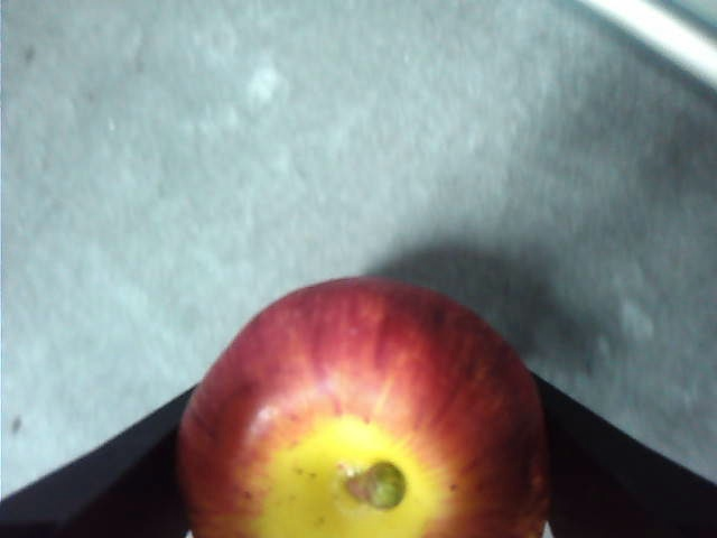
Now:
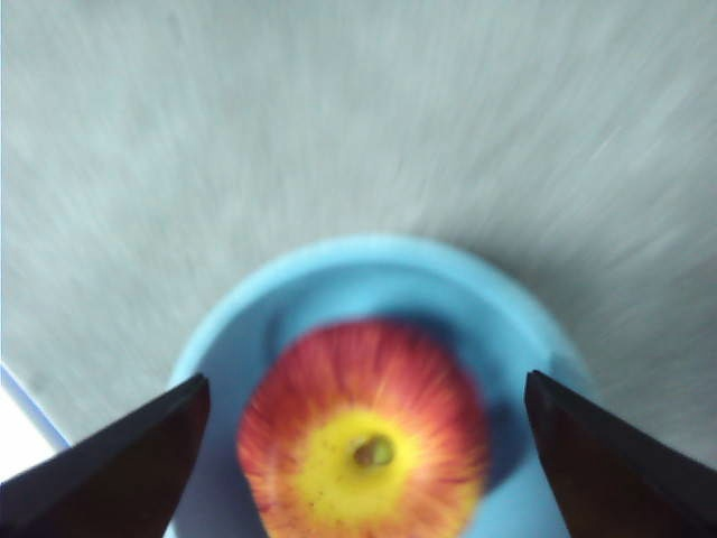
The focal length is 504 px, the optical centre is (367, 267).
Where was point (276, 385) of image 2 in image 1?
moved
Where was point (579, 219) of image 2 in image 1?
out of view
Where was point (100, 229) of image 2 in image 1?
out of view
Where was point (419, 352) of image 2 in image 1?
moved
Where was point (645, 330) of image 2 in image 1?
out of view
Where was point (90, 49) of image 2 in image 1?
out of view
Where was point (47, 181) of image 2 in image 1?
out of view
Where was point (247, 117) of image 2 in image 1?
out of view
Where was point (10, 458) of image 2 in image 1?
out of view
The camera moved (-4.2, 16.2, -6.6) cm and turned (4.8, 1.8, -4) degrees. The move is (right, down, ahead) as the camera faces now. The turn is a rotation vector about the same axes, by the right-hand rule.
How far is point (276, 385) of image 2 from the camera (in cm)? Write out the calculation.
Same point in image 1: it moved, so can't triangulate
Estimated depth ~ 12.6 cm
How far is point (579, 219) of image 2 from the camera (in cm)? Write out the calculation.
Same point in image 1: out of view, so can't triangulate
Estimated depth ~ 17.9 cm
